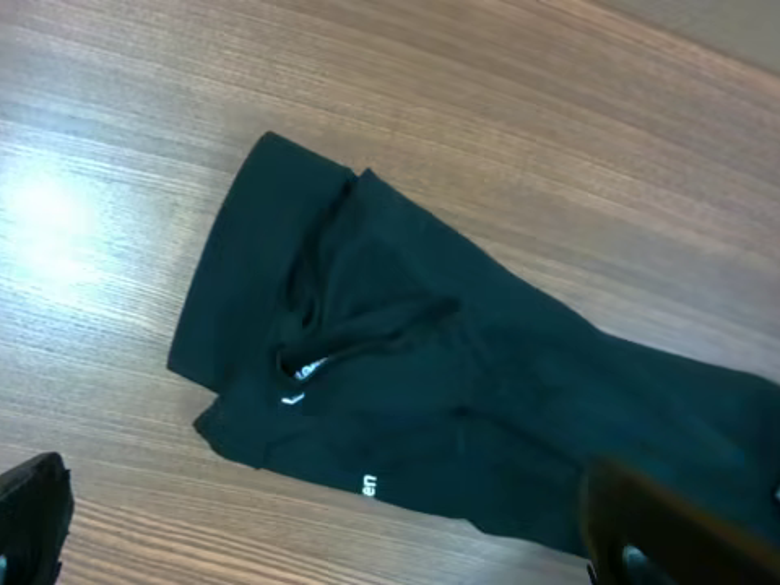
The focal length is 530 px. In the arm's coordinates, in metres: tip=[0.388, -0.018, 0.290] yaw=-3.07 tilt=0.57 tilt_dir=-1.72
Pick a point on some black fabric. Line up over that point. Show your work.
Black fabric: at (413, 379)
Where the gripper would land: (272, 377)
Error right in the picture ≈ 0.103 m
Error up in the picture ≈ -0.001 m
Picture right, in the arm's axes = (cos(yaw), sin(yaw)) = (cos(-3.07), sin(-3.07)) = (-0.997, -0.072)
Picture up, in the arm's axes = (-sin(yaw), cos(yaw)) = (0.072, -0.997)
Move = error right * picture right + error up * picture up = 0.103 * (-0.997, -0.072) + (-0.001) * (0.072, -0.997) = (-0.103, -0.006) m
New position = tip + move = (0.388, -0.018) + (-0.103, -0.006) = (0.285, -0.024) m
Distance to move = sqrt((-0.103)^2 + (-0.006)^2) = 0.103 m
Lined up to begin with (within 0.02 m)? 0.103 >= 0.02, so no
